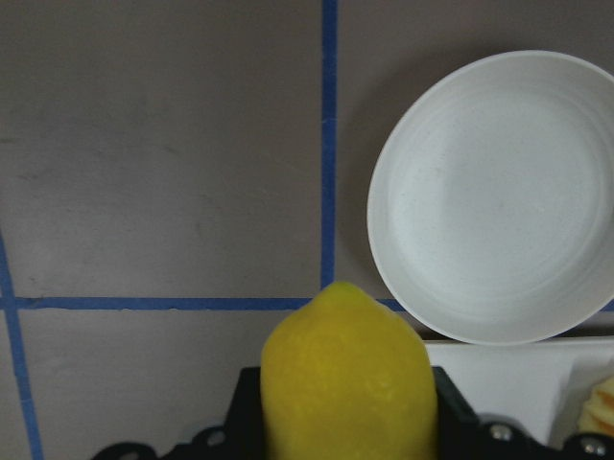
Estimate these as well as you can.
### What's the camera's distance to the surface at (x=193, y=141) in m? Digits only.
0.303

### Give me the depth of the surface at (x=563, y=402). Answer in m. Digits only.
0.363

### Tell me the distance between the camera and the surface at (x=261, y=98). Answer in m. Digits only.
0.297

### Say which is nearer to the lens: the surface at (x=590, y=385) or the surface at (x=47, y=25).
surface at (x=47, y=25)

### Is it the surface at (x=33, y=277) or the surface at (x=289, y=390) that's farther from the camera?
surface at (x=33, y=277)

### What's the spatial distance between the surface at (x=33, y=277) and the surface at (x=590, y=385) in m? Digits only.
0.441

